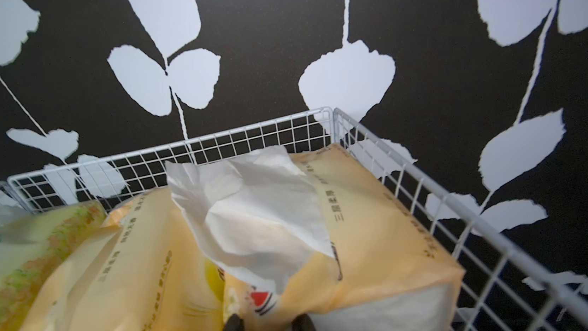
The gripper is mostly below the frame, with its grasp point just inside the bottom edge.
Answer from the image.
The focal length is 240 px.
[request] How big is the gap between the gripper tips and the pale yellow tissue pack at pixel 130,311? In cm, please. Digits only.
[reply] 5.4
